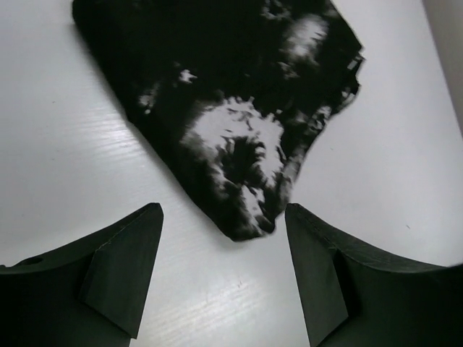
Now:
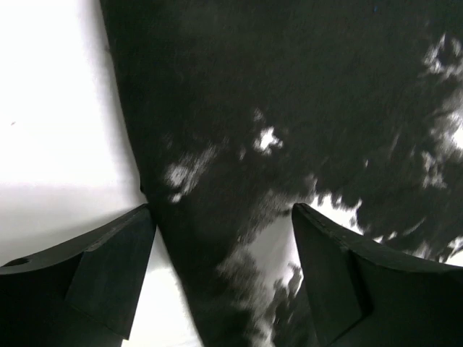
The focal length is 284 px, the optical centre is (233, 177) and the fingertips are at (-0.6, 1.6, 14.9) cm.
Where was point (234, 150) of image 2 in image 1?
[170, 83]
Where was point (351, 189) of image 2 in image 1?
[244, 91]
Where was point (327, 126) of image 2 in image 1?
[219, 62]
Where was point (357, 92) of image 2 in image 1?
[230, 41]
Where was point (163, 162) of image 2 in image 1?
[135, 95]
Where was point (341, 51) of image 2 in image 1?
[213, 23]
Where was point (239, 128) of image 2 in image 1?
[168, 71]
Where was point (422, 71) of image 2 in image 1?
[264, 20]
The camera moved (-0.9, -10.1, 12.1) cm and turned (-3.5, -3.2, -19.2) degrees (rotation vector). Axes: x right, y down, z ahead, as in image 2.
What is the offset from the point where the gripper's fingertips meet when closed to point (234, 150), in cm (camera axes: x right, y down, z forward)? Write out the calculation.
Same point in image 1: (170, 83)
Lens distortion: small
Without the rotation = (170, 83) rotated by (3.5, 3.2, 19.2) degrees = (223, 51)
Parallax in y = 51 - 150 = -99 px
Pixels from centre = 51 - 177 = -126 px
Depth = (focal length * move down - pixels from centre * move ahead) / parallax = (284 * (-10.1) - (-126) * 12.1) / (-99) = (-2868.4 - (-1524.6)) / (-99) = -1343.8 / (-99) = 13.6 cm
Right of the camera = (x - centre x) * depth / focal length = (234 - 233) * 13.6 / 284 = 0.0 cm
Down from the camera = (y - centre y) * depth / focal length = (150 - 177) * 13.6 / 284 = -1.3 cm
Offset = (right, down, depth) - fingertips = (0.0, -1.3, 13.6) - (-0.6, 1.6, 14.9) = (0.6, -2.9, -1.3) cm
Would closing now pinch that exact spot? no
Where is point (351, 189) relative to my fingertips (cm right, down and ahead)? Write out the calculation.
Same point in image 1: (244, 91)
Lens distortion: small
Without the rotation = (244, 91) rotated by (3.5, 3.2, 19.2) degrees = (291, 83)
Parallax in y = 83 - 189 = -106 px
Pixels from centre = 83 - 177 = -94 px
Depth = (focal length * move down - pixels from centre * move ahead) / parallax = (284 * (-10.1) - (-94) * 12.1) / (-106) = (-2868.4 - (-1137.4)) / (-106) = -1731 / (-106) = 16.3 cm
Right of the camera = (x - centre x) * depth / focal length = (351 - 233) * 16.3 / 284 = 6.8 cm
Down from the camera = (y - centre y) * depth / focal length = (189 - 177) * 16.3 / 284 = 0.7 cm
Offset = (right, down, depth) - fingertips = (6.8, 0.7, 16.3) - (-0.6, 1.6, 14.9) = (7.4, -0.9, 1.4) cm
Would closing now pinch that exact spot? no
